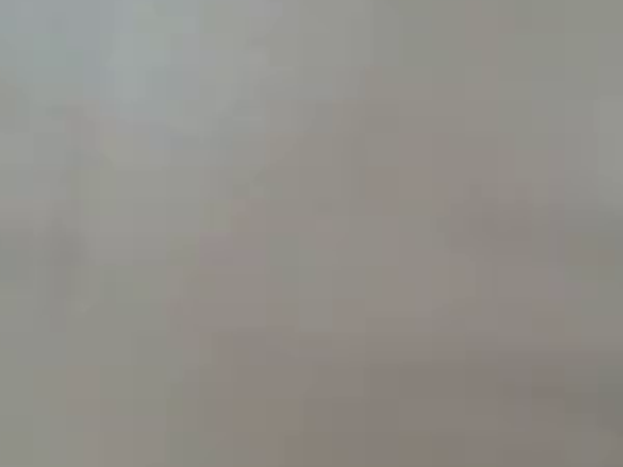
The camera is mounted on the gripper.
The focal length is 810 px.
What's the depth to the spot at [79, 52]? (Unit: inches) 21.0 in
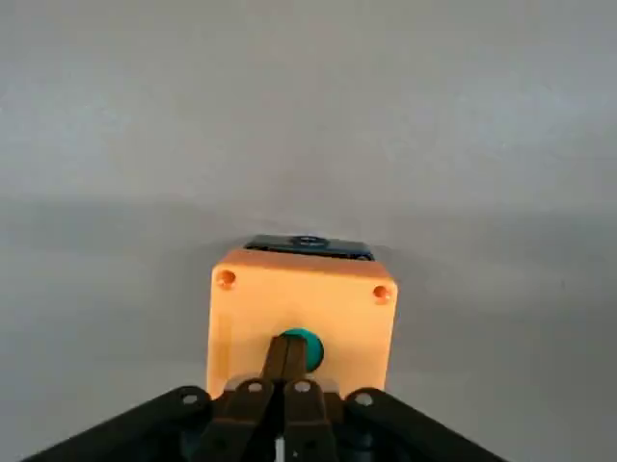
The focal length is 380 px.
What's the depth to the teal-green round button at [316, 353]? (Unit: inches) 6.3 in
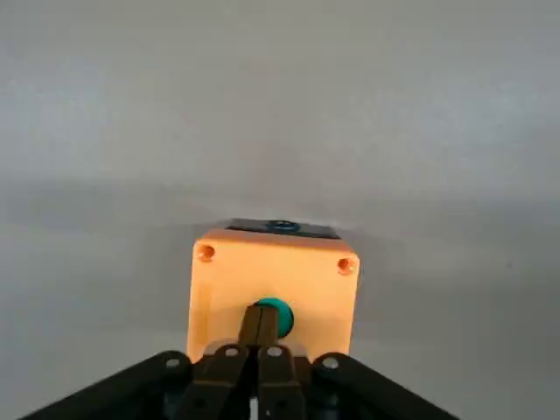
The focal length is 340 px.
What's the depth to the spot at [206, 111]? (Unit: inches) 8.6 in
